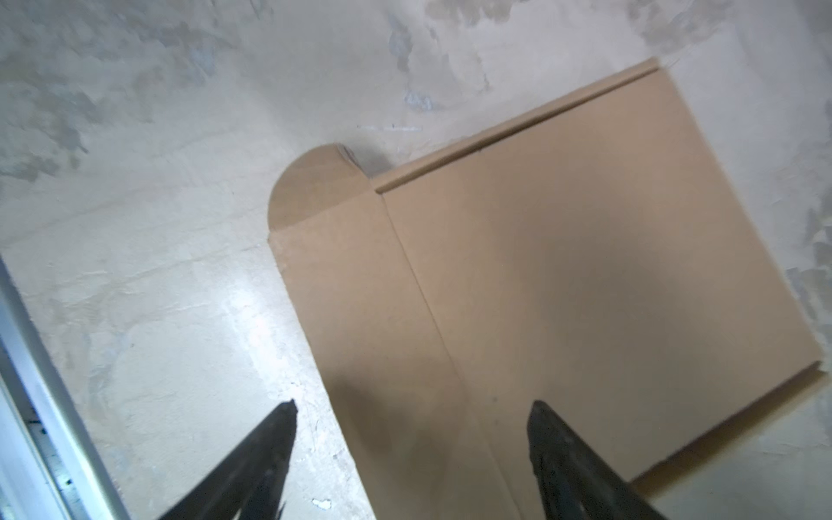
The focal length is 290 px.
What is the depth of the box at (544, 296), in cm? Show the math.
Real size ≈ 20.2 cm
Edges: (323, 382), (748, 217)
Size in the image = √((748 - 323)² + (382 - 217)²) = 456 px
Distance = focal length × real size / size in the image = 290 × 20.2 / 456 = 12.8 cm
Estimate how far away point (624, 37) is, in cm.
20.3
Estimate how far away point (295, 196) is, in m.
0.127
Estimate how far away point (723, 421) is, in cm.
12.2
